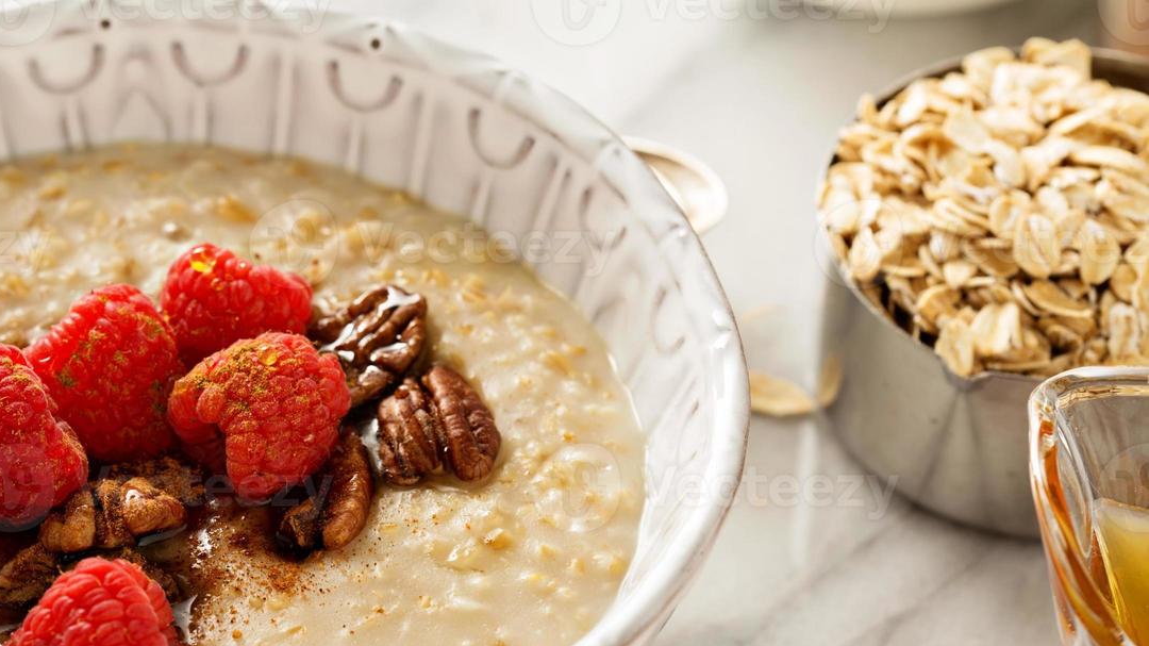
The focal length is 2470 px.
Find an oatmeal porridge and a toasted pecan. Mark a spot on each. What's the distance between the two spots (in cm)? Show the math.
Oatmeal porridge: pixel (249, 599), depth ≈ 32.5 cm
Toasted pecan: pixel (331, 502), depth ≈ 33.7 cm
Offset across the image ≈ 1.7 cm
Depth offset = 33.7 − 32.5 = 1.2 cm
Distance = √(offset across the image² + depth offset²) = √(1.7² + 1.2²) = 2.1 cm
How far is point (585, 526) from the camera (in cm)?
33.6
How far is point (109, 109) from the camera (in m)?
0.387
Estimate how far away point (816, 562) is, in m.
0.391
